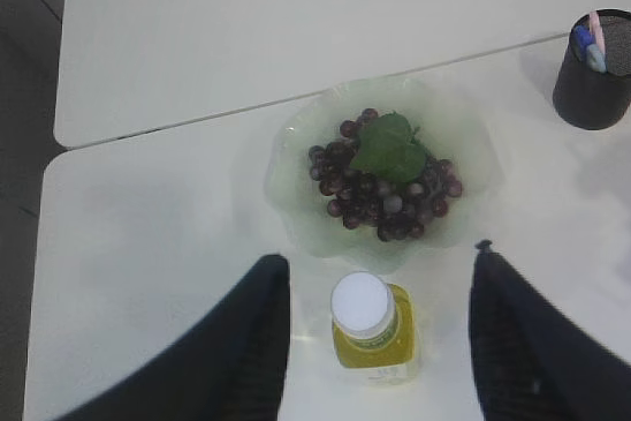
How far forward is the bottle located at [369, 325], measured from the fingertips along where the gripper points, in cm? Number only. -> 19.0
